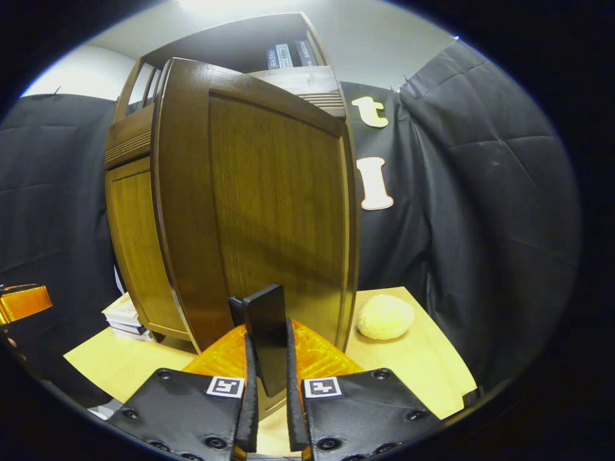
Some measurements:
How far does the camera sit from pixel [394, 182]? Tell me briefly.
38.0 inches, roughly.
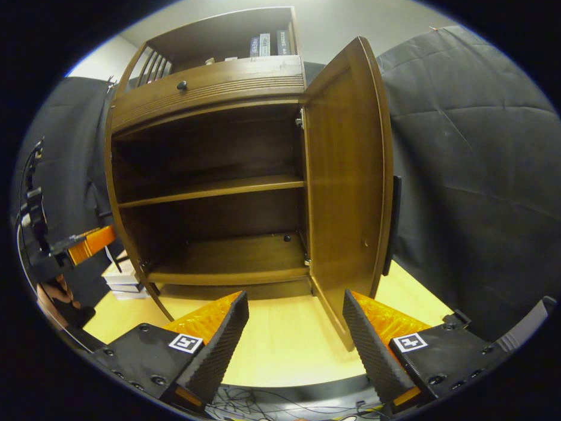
How far does the camera sit from pixel [398, 248]? Tell me briefly.
34.8 inches, roughly.
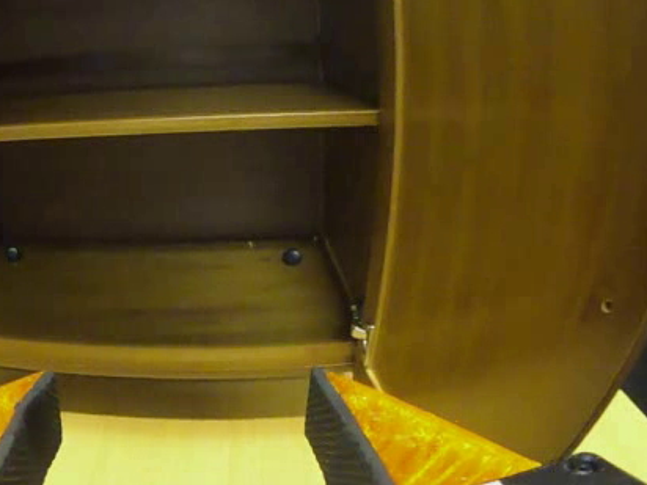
How far does the camera sit from pixel [33, 264]? Tell me briefly.
23.3 inches, roughly.
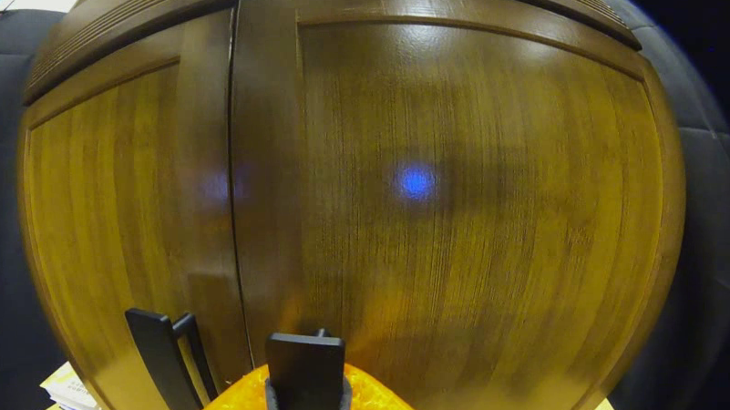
How far does the camera sit from pixel [260, 123]? Tell me briefly.
4.4 inches, roughly.
